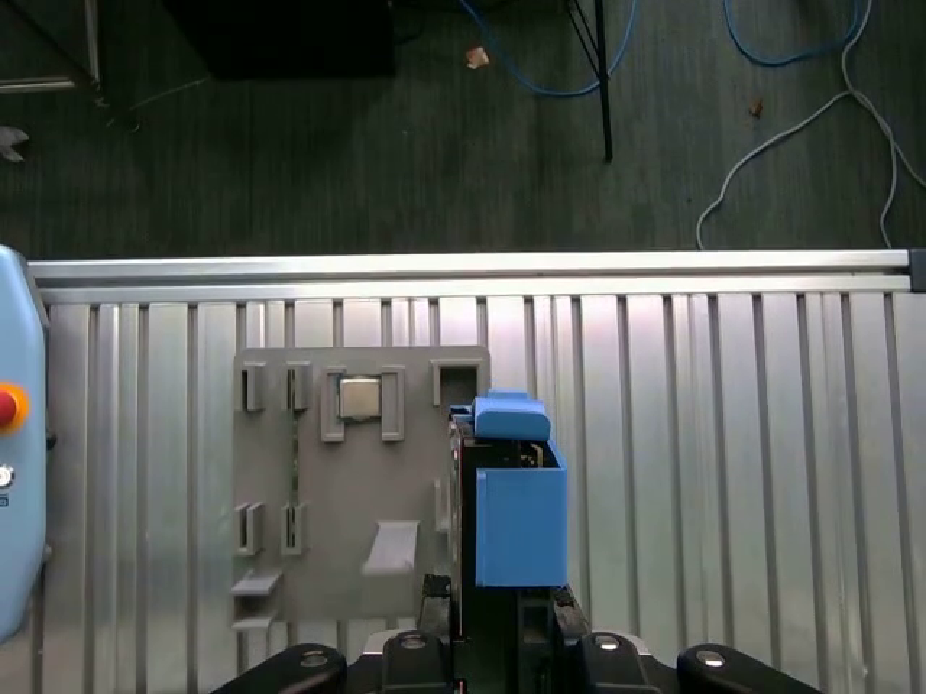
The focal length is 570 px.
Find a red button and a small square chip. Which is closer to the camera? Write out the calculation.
Red button: pixel (7, 408), depth ≈ 40.5 cm
Small square chip: pixel (362, 402), depth ≈ 44.9 cm
Depths: 40.5 < 44.9
Closer: red button
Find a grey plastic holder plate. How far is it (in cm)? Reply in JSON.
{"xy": [362, 490], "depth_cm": 45.4}
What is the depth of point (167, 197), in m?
1.279
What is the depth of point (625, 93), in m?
1.357
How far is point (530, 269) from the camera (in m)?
0.481
